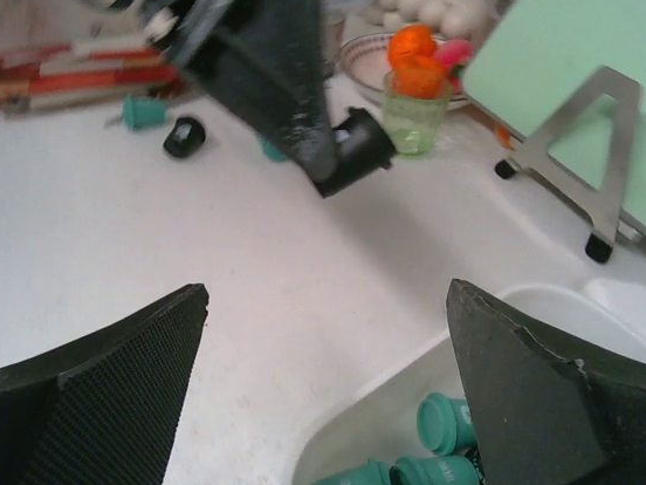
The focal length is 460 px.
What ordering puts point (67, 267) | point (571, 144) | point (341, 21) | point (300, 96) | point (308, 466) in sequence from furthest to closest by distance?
point (341, 21) → point (571, 144) → point (67, 267) → point (308, 466) → point (300, 96)

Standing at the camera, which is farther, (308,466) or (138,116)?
(138,116)

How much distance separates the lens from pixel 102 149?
491 mm

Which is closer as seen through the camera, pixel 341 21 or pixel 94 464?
pixel 94 464

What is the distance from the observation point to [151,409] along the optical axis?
0.11m

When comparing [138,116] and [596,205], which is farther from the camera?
[138,116]

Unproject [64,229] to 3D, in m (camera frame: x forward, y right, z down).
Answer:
(0.404, -0.227, -0.012)

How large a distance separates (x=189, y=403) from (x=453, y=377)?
18.1 centimetres

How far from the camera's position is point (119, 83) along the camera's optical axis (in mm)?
551

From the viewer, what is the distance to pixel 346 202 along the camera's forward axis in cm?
45.6

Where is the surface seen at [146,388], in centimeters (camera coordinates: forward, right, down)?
(10.5, -4.0, 3.3)

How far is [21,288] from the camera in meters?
0.36

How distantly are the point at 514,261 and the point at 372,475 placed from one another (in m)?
0.25

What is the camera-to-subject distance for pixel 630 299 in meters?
0.34

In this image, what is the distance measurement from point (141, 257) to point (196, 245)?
0.151 feet

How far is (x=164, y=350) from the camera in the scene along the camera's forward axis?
115 millimetres

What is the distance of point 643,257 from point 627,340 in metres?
0.18

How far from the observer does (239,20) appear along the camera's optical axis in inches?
7.18

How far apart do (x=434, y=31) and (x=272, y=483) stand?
63.5 centimetres

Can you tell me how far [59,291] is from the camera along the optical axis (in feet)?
1.17

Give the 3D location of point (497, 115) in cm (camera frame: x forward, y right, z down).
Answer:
(50.1, 19.2, -14.0)

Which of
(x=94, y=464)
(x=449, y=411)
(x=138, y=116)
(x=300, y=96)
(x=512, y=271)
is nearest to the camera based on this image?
(x=94, y=464)

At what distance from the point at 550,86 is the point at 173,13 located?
0.41 metres
